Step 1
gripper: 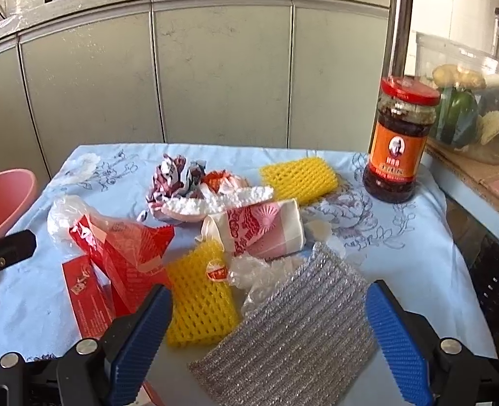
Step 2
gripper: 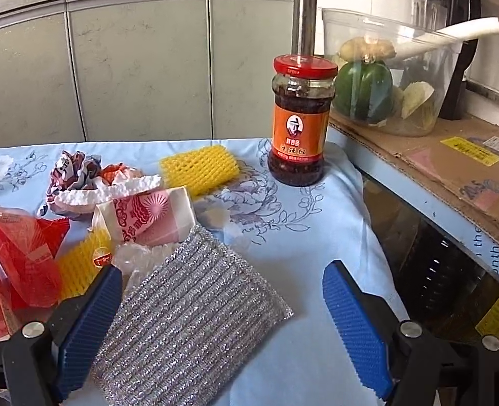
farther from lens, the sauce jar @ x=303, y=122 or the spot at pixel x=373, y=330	The sauce jar @ x=303, y=122.
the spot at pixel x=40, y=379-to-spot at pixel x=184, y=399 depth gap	9.9 cm.
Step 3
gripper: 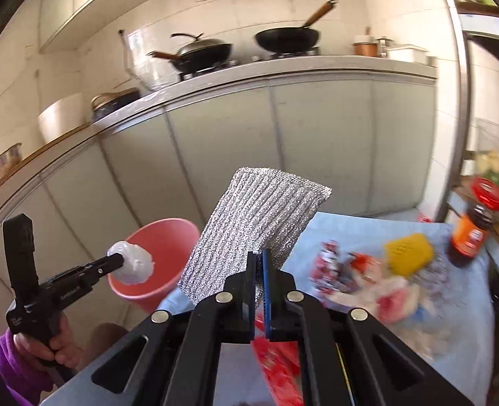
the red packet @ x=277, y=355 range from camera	16.7 cm.
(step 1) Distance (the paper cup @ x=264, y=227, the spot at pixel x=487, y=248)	55.9 cm.
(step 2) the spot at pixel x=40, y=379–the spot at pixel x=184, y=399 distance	12.2 cm.
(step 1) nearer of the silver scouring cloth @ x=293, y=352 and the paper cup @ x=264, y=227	The silver scouring cloth.
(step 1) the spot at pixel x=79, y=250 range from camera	23.9 cm.
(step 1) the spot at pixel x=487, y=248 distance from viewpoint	49.5 cm.
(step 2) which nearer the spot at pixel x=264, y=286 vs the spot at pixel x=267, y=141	The spot at pixel x=264, y=286.
